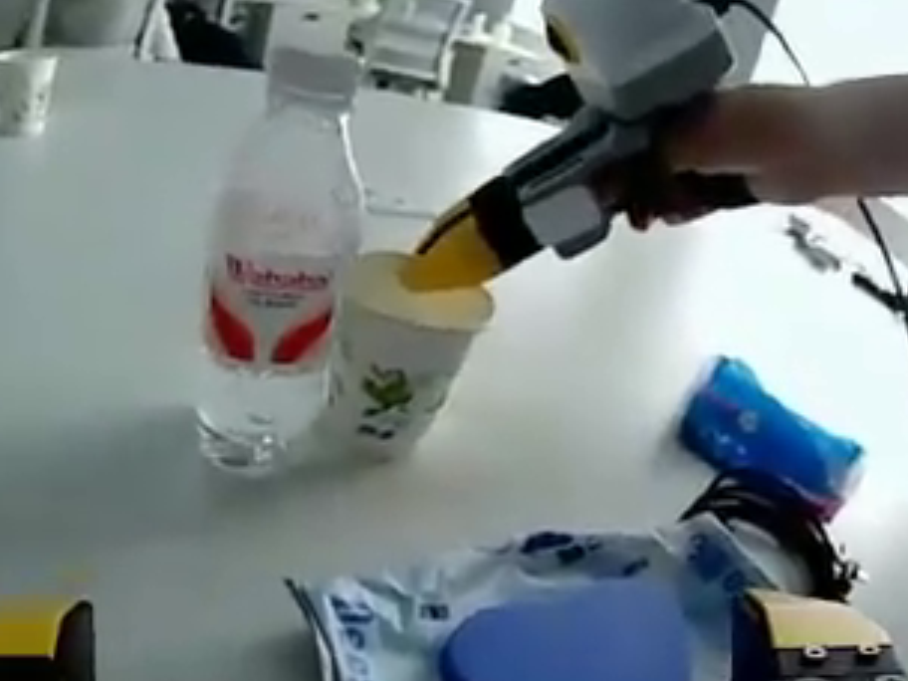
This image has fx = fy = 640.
Toward which side of the frame must the bottle be moved to get to the blue pack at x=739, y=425? Say left or right.
right
With the paper cup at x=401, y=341 as the reference, is the blue pack to its left or right in the image?
right
Fingers open to 4 inches. Is the bottle narrow enough for them? Return a boolean.
true
Okay, so there's the bottle. Is the blue pack closer to the camera than that, or farther?
farther
